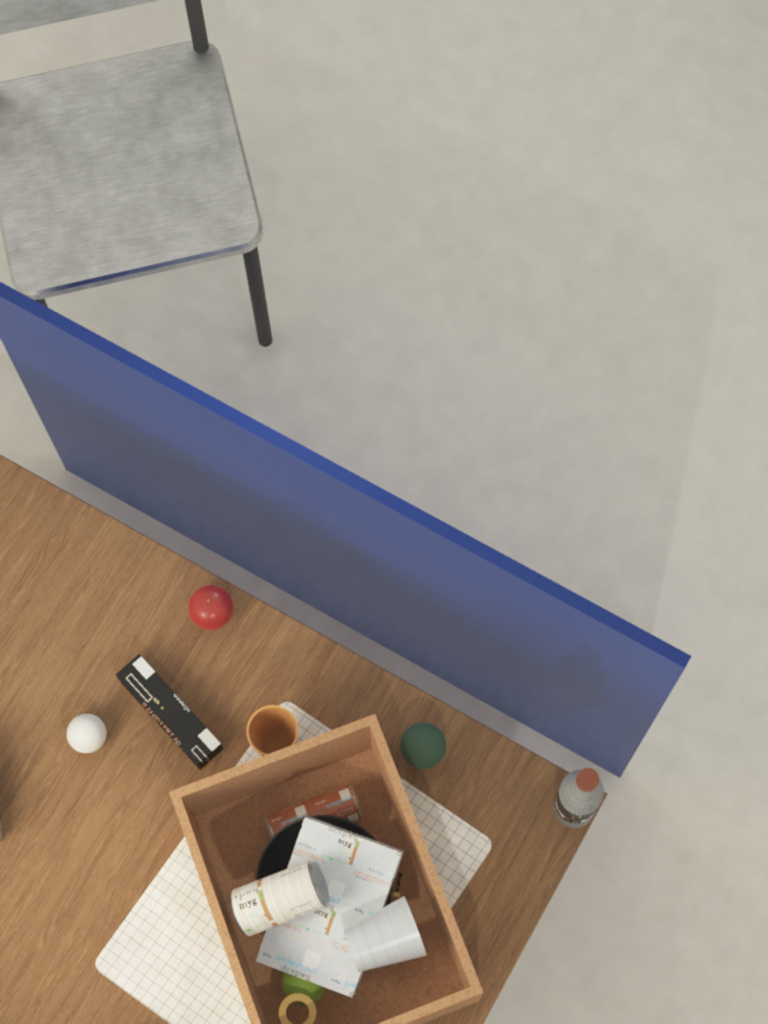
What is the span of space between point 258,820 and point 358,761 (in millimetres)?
167

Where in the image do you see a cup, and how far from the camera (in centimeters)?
(385, 937), 260.1 centimeters

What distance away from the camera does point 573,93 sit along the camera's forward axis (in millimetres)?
3958

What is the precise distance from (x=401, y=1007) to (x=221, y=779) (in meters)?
0.415

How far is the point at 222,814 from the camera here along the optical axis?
2.825 meters

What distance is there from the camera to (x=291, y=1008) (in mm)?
2740

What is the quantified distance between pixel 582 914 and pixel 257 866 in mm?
868

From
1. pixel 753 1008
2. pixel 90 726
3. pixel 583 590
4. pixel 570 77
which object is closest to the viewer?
pixel 90 726

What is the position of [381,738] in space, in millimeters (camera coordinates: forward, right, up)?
(2687, -3, -310)

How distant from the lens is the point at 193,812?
9.172 feet

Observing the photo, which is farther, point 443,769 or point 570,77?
point 570,77

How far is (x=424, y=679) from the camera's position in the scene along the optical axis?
3.590 meters

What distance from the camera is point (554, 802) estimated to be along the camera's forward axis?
2.802 meters

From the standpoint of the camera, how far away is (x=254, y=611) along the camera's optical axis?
2922 millimetres

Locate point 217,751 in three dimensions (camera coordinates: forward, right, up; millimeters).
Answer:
(2839, -241, -347)

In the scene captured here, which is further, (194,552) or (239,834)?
(194,552)

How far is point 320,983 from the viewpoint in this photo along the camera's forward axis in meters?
2.663

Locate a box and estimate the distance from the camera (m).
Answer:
(169, 712), 2.834 m

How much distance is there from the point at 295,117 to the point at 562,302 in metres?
0.665
